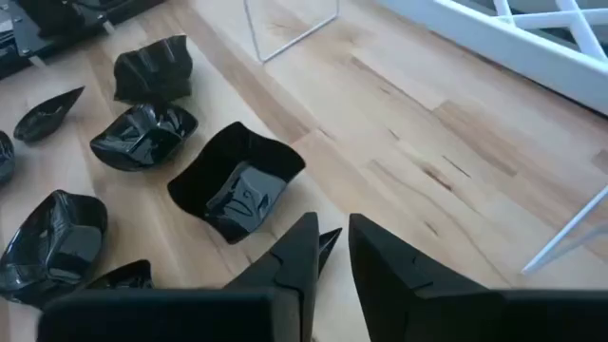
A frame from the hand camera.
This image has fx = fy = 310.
| viewer distance to the point at 98,219 | 249 mm |
| the point at 84,225 vs the point at 132,96 farther | The point at 132,96 |
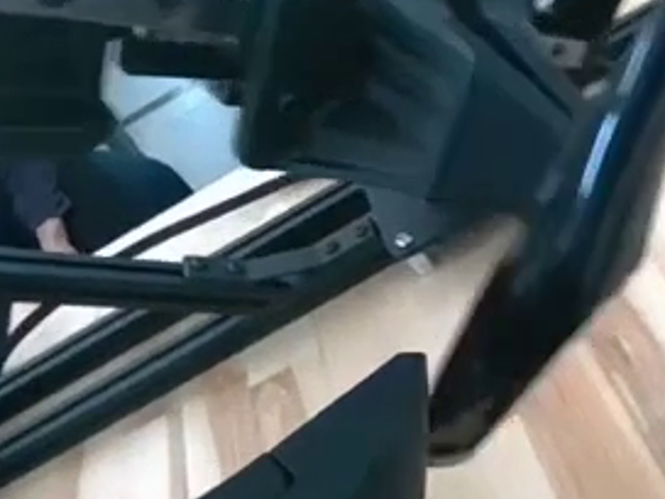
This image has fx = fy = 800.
| viewer distance to the point at 397,72 | 148 mm |
| the point at 169,470 vs the point at 375,431 farther | The point at 169,470 |
